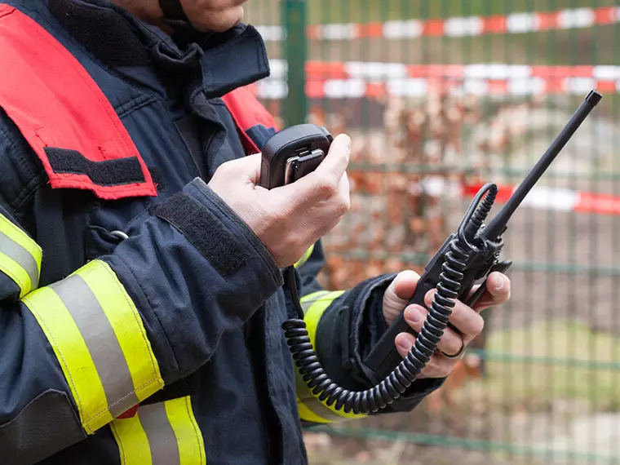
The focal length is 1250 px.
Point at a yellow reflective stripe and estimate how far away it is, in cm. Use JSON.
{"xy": [98, 342], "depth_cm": 108.6}
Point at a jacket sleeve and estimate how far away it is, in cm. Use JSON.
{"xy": [346, 339], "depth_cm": 141.3}
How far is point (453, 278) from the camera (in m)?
1.266
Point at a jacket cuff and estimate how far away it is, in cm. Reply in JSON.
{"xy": [218, 232], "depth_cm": 111.6}
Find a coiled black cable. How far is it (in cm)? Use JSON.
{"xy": [421, 342], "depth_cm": 128.5}
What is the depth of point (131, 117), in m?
1.213
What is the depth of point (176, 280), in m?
1.105
